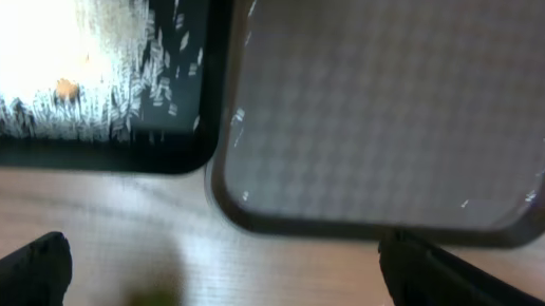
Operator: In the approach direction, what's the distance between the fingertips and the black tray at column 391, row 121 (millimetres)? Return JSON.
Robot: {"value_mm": 162}
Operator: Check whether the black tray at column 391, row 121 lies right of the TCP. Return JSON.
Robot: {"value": true}
